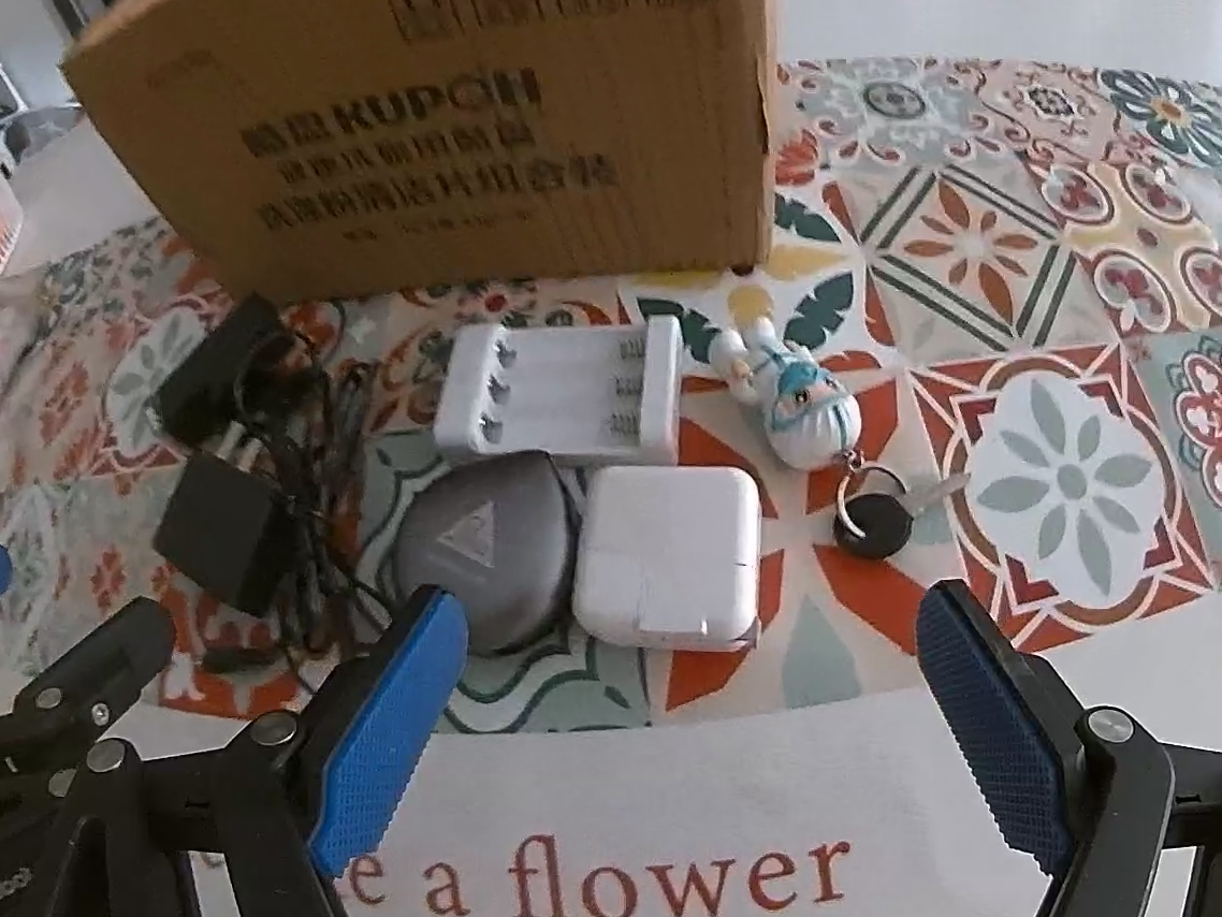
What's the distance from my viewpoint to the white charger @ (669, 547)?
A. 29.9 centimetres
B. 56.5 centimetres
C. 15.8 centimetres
C
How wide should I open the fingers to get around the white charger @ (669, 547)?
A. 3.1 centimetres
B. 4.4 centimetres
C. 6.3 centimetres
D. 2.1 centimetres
B
